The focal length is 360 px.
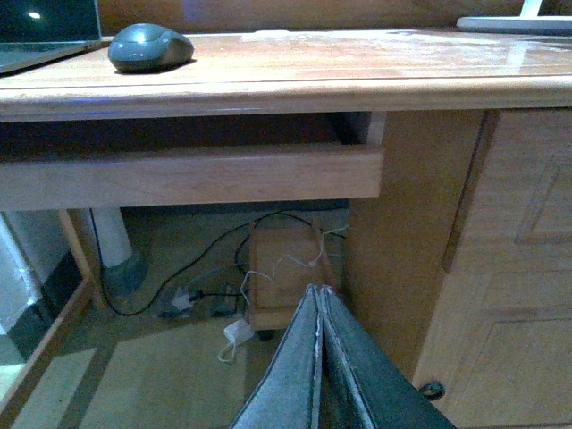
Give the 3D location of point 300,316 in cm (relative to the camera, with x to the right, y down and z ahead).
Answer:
(0.3, 2.3, 8.4)

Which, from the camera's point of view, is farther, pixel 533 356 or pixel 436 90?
pixel 533 356

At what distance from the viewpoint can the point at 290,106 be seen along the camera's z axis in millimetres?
291

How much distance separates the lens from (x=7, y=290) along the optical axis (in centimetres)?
94.2

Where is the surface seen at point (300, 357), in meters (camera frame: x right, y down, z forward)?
(0.003, 0.028, 0.071)

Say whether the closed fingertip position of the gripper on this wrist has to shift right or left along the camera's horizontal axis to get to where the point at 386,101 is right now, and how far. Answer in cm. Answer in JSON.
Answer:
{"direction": "right", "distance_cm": 7.5}

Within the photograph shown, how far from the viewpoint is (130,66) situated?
31.5 centimetres

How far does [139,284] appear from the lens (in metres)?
1.29

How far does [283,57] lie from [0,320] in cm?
101.8

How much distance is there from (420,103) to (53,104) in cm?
29.9

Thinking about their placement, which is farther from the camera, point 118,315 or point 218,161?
point 118,315

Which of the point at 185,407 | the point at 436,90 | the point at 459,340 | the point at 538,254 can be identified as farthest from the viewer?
the point at 185,407

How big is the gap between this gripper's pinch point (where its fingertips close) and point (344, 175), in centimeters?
23.6

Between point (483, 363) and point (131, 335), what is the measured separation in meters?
0.97

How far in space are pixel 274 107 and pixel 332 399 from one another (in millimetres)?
247

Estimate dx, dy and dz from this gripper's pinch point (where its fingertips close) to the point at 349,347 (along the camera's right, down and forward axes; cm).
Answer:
(0.5, 0.4, -2.6)

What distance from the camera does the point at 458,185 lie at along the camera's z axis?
1.275ft

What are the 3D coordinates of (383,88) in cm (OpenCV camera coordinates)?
(7.9, -10.6, 28.8)

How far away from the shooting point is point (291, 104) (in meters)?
0.29

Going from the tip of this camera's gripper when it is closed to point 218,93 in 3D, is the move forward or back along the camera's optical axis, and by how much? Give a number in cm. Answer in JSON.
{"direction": "forward", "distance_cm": 18.2}

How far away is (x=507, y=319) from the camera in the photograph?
1.577 ft

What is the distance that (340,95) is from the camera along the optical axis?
28.8 cm

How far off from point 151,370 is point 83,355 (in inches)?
8.83

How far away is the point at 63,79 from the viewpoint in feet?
1.04

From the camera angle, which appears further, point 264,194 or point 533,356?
point 533,356

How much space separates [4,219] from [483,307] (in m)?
1.09

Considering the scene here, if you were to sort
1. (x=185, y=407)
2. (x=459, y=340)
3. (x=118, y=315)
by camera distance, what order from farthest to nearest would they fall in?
(x=118, y=315) > (x=185, y=407) > (x=459, y=340)
